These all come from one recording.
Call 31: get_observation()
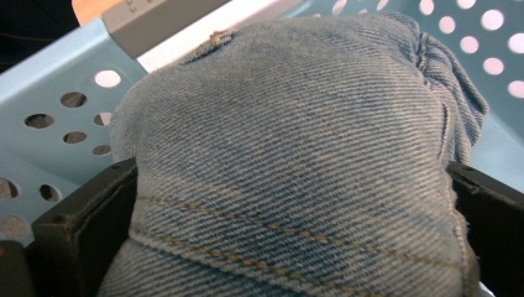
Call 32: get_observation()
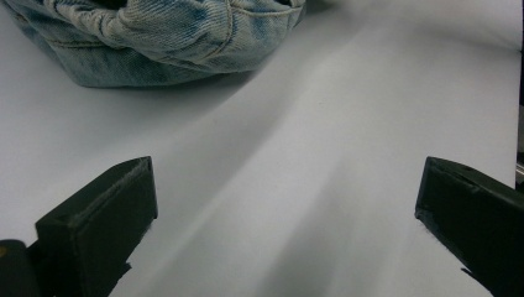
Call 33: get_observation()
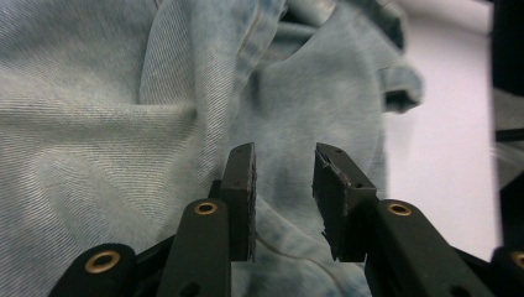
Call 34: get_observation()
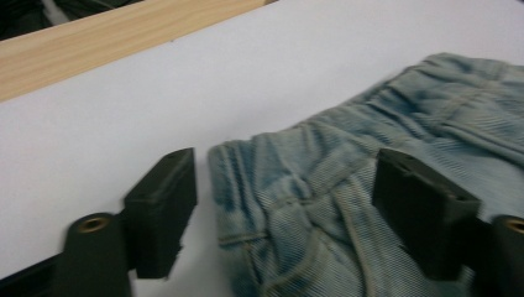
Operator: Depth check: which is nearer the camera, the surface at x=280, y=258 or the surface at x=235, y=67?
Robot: The surface at x=280, y=258
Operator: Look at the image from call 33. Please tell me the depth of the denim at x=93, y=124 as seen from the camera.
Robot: 94 mm
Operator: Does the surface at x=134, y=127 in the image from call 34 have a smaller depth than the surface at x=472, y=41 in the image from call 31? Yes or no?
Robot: No
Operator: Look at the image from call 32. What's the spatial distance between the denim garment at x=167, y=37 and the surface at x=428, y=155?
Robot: 171 mm
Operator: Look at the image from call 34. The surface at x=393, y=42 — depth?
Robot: 257 mm
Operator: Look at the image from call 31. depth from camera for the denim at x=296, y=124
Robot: 63 mm
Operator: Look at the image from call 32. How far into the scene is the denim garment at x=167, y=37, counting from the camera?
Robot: 114 mm
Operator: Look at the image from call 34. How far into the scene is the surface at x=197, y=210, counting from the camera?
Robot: 148 mm
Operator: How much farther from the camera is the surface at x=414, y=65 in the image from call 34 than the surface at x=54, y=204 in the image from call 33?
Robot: 149 mm
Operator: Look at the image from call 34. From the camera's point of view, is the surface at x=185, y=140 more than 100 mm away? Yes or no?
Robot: Yes
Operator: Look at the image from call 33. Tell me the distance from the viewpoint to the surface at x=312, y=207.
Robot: 127 mm
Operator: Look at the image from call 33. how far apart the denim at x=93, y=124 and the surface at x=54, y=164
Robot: 18 mm
